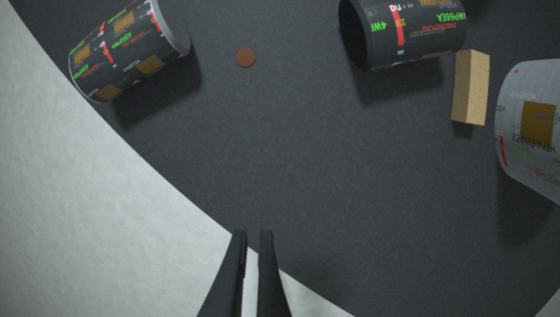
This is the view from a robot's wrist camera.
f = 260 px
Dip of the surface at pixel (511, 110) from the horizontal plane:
87 degrees
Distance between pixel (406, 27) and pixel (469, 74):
12 cm
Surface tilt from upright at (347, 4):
1 degree
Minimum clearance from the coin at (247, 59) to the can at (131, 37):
5 cm
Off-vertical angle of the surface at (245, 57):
90 degrees
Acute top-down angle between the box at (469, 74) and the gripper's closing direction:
88 degrees
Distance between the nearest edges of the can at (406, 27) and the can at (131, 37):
15 cm
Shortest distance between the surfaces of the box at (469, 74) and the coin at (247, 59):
23 cm
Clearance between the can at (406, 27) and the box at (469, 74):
3 cm
